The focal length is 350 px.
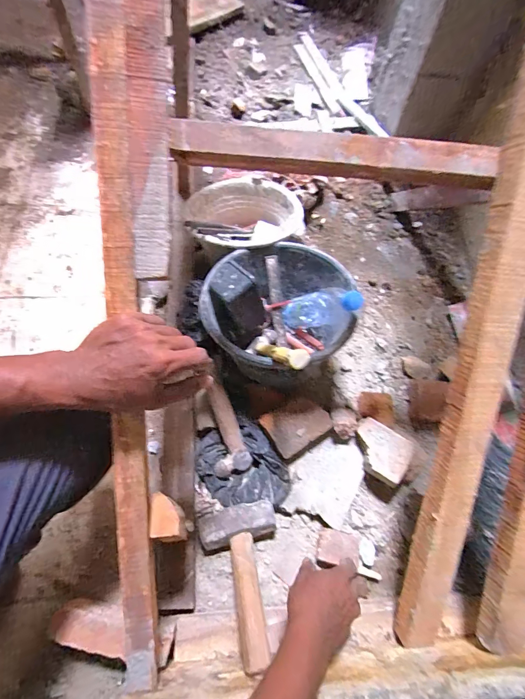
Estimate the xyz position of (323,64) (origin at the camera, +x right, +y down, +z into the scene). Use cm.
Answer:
(21.4, -100.0, 124.0)

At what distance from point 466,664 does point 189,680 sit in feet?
1.221

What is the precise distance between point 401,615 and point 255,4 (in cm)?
203.6

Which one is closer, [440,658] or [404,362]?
[440,658]

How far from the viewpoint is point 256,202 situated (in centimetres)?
81.8

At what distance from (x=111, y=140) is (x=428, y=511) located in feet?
1.917

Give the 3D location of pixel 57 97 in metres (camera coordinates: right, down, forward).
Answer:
(-0.660, -0.811, 1.140)

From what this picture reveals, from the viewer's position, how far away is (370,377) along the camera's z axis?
790 millimetres

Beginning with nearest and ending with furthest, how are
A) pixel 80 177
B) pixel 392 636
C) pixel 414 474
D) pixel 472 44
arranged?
pixel 392 636 → pixel 414 474 → pixel 472 44 → pixel 80 177

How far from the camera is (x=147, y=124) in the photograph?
0.354m

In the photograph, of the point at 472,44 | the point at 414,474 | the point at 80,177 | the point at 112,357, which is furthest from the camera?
the point at 80,177

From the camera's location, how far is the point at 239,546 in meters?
0.571

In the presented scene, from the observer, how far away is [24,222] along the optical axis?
2.978 feet

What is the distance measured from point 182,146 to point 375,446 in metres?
0.566

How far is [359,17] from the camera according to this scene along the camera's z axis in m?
1.353

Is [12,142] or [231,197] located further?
[12,142]

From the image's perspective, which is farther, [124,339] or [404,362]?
[404,362]

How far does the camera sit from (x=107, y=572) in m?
0.587

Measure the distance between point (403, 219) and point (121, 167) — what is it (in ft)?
2.896

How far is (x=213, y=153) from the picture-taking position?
1.228 ft

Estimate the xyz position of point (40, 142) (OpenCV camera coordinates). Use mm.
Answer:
(-644, -599, 1026)

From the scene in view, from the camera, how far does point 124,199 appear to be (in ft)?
1.173

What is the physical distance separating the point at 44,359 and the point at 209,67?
1.319 m
